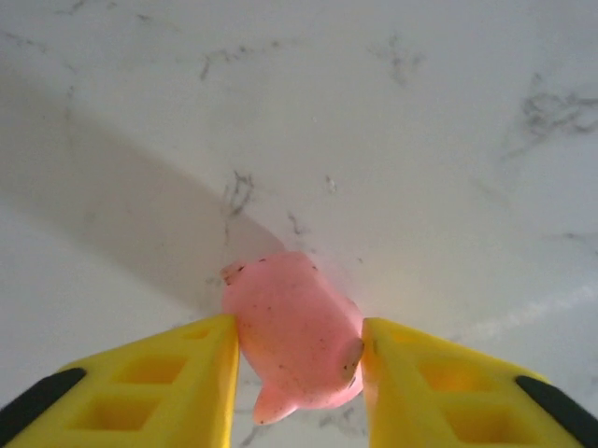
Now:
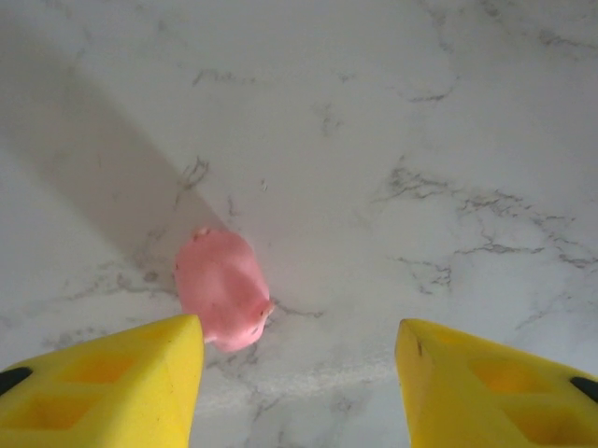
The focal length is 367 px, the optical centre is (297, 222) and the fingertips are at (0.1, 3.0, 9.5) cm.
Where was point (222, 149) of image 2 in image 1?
[263, 152]
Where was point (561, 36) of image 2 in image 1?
out of view
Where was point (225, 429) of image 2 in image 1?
out of view
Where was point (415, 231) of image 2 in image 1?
[585, 185]
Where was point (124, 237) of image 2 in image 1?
[183, 291]
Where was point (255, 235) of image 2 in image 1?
[337, 253]
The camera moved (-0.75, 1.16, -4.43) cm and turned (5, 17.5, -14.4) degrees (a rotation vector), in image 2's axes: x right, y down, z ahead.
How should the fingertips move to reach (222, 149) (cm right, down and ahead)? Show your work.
Same point in image 1: (263, 152)
Lens distortion: small
Corrected for the turn = (263, 152) rotated by (-5, -17.5, 14.4) degrees = (162, 160)
Disparity in x = 162 - 222 = -60 px
Pixels from centre = 162 - 297 = -135 px
Depth = (focal length × move right - pixels from centre × move ahead) / disparity = (367 × (-0.75) - (-135) × (-4.43)) / (-60) = (-275.25 - 598.05) / (-60) = -873.3 / (-60) = 14.6 cm
Right of the camera = (x - centre x) × depth / focal length = (222 - 297) × 14.6 / 367 = -3.0 cm
Down from the camera = (y - centre y) × depth / focal length = (149 - 222) × 14.6 / 367 = -2.9 cm
Offset = (right, down, depth) - fingertips = (-3.0, -2.9, 14.6) - (0.1, 3.0, 9.5) = (-3.1, -5.9, 5.1) cm
Between the fingers? no
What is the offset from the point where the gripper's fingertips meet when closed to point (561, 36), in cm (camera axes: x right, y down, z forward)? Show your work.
Same point in image 1: out of view, so can't triangulate
Depth by eye ≈ 16.7 cm
Right of the camera ≈ 12.1 cm
Down from the camera ≈ -8.6 cm
Offset = (right, down, depth) - fingertips = (12.1, -8.6, 16.7) - (0.1, 3.0, 9.5) = (12.0, -11.6, 7.2) cm
Between the fingers? no
